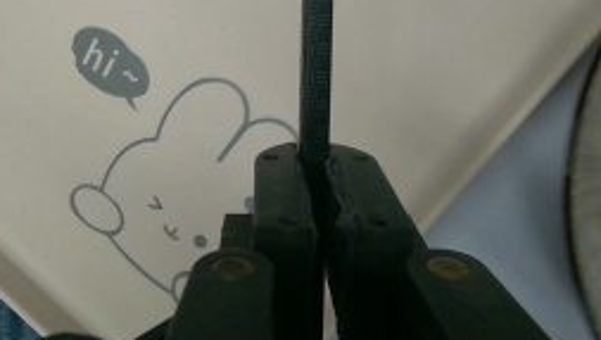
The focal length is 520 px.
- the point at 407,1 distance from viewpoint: 0.16 m.
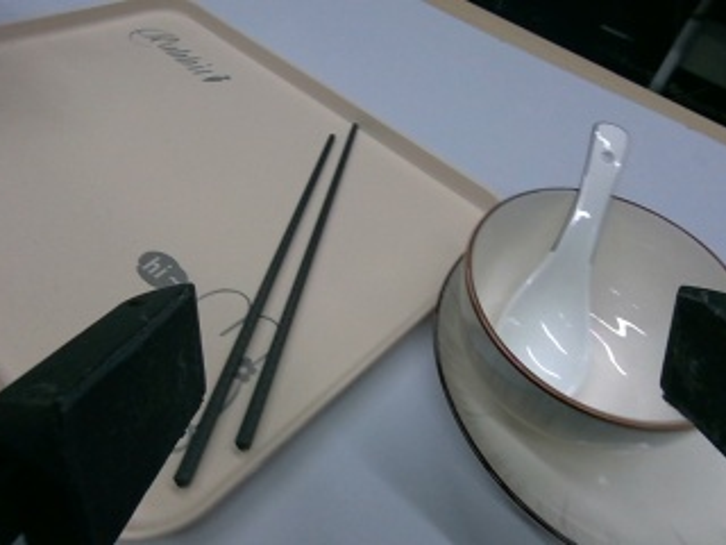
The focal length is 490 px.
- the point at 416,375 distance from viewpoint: 0.23 m.
